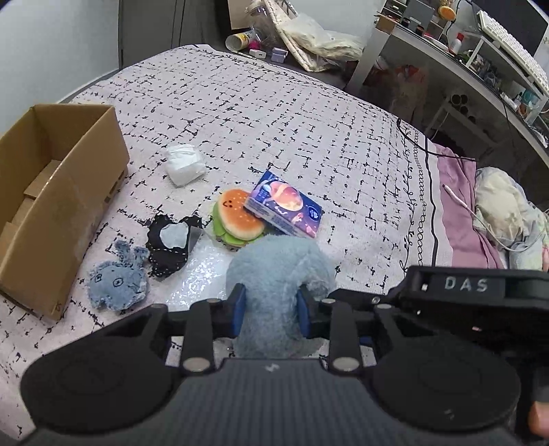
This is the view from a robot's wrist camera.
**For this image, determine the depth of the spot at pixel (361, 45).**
606 mm

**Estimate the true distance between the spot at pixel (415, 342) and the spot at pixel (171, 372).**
70 mm

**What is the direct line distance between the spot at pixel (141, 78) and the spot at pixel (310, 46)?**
505 mm

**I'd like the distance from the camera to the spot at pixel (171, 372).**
54 mm

